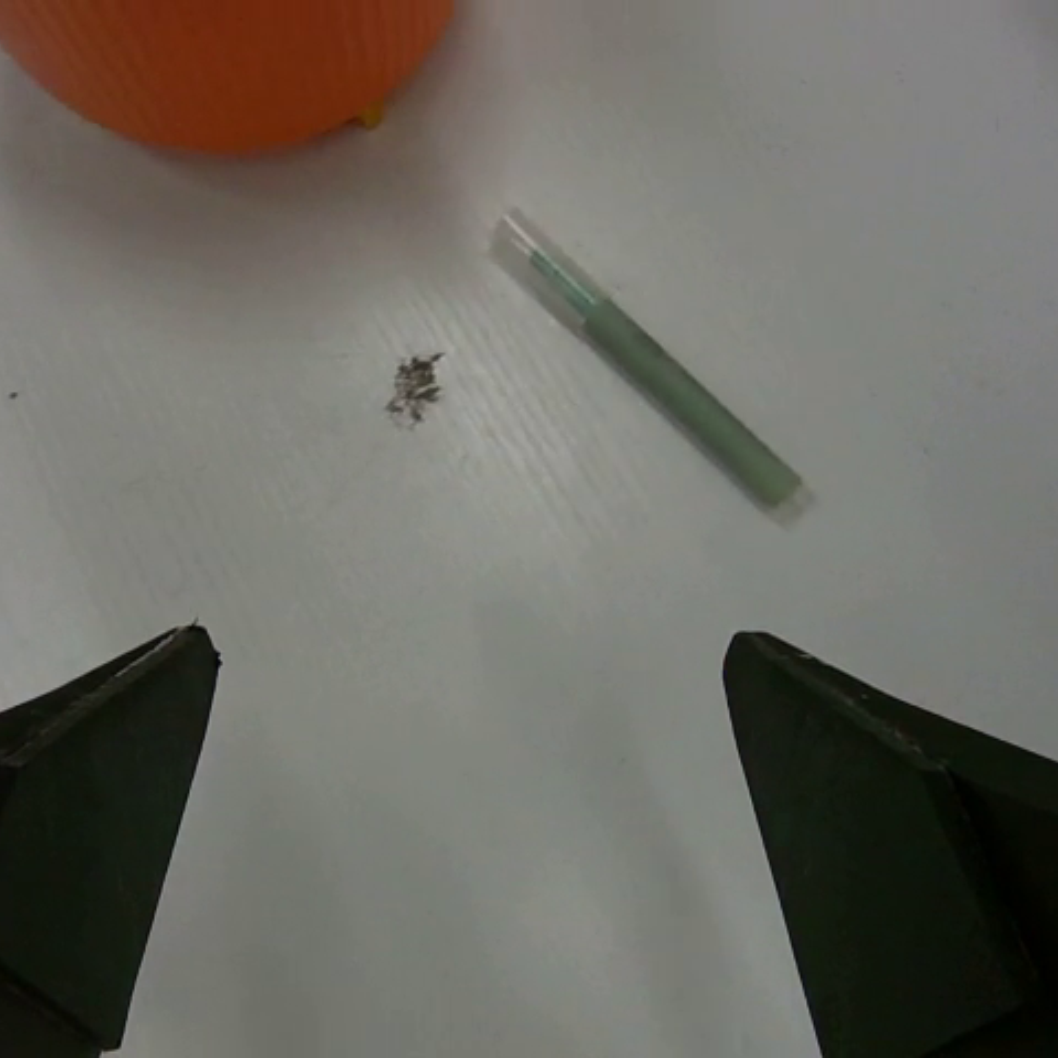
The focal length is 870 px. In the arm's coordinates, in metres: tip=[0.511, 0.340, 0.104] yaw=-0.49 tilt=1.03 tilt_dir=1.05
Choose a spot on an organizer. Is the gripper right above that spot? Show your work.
Organizer: at (210, 54)
Where the gripper would land: (458, 657)
Gap right in the picture ≈ -0.057 m
Gap up in the picture ≈ 0.136 m
Picture right, in the arm's axes = (cos(yaw), sin(yaw)) = (cos(-0.49), sin(-0.49)) = (0.882, -0.471)
Picture up, in the arm's axes = (-sin(yaw), cos(yaw)) = (0.471, 0.882)
Move = gap right × picture right + gap up × picture up = -0.057 × (0.882, -0.471) + 0.136 × (0.471, 0.882) = (0.014, 0.147) m
Target = tip + move = (0.511, 0.340) + (0.014, 0.147) = (0.525, 0.487) m
Length of the move = √(0.014² + 0.147²) = 0.148 m
Lined up (within 0.02 m)? 0.148 ≥ 0.02, so no
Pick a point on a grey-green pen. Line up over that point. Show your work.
Grey-green pen: at (649, 364)
Where the gripper would land: (458, 657)
Gap right in the picture ≈ 0.056 m
Gap up in the picture ≈ 0.083 m
Picture right, in the arm's axes = (cos(yaw), sin(yaw)) = (cos(-0.49), sin(-0.49)) = (0.882, -0.471)
Picture up, in the arm's axes = (-sin(yaw), cos(yaw)) = (0.471, 0.882)
Move = gap right × picture right + gap up × picture up = 0.056 × (0.882, -0.471) + 0.083 × (0.471, 0.882) = (0.088, 0.047) m
Target = tip + move = (0.511, 0.340) + (0.088, 0.047) = (0.599, 0.387) m
Length of the move = √(0.088² + 0.047²) = 0.100 m
Lined up before the move (within 0.02 m)? 0.100 ≥ 0.02, so no
